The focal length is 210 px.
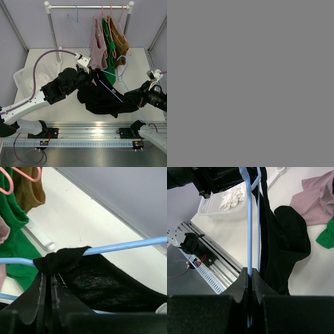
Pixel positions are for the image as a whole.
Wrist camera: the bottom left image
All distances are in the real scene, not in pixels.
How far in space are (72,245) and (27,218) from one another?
221mm

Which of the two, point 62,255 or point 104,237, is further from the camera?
point 104,237

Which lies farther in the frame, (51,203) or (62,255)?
(51,203)

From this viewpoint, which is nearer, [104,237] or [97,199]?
[104,237]

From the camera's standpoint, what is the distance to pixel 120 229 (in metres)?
0.72

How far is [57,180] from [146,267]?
44.8 centimetres

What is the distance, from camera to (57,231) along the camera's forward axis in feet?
2.11

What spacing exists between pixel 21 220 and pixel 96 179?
467 mm

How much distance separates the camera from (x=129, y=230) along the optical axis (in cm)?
72.6

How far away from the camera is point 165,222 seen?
728 millimetres

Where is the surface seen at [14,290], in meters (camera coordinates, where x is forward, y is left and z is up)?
(0.504, 0.175, -0.101)

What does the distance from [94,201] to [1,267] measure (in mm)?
423

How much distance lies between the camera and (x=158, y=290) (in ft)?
2.03

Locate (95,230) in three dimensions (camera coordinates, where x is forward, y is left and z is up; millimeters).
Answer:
(686, -36, 64)

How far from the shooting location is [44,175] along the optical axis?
78.2cm

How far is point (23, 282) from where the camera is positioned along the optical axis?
1.644 feet

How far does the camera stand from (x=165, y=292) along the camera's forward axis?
62.0 cm
